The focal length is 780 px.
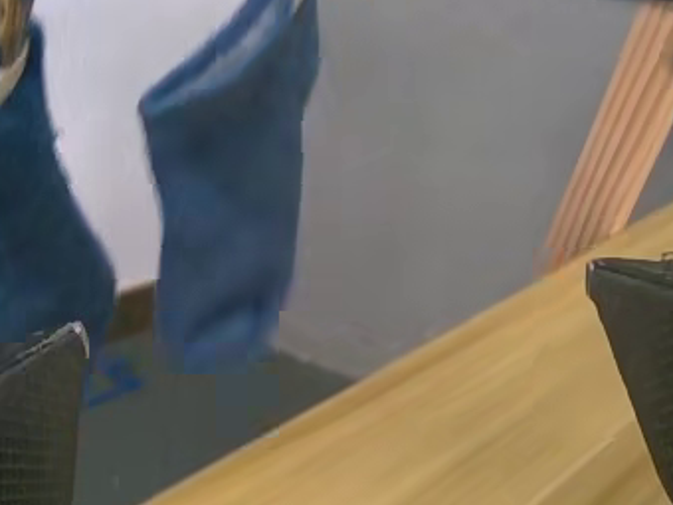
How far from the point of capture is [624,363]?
10.4cm

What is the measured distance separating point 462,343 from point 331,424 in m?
0.10

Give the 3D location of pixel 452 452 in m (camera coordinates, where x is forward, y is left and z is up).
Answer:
(0.365, -0.054, -0.094)

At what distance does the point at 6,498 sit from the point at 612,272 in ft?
0.26

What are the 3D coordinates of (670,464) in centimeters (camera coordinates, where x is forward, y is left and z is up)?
(9.2, -3.9, -2.5)

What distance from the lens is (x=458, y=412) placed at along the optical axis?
38.4 centimetres

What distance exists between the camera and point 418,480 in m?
0.35

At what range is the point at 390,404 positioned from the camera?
1.244 ft

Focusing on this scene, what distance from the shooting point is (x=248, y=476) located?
0.33m

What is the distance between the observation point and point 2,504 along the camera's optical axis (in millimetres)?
72

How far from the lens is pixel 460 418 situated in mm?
381

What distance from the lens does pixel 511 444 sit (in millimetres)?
375

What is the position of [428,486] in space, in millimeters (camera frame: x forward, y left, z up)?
(346, -41, -104)

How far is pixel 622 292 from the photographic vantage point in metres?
0.10
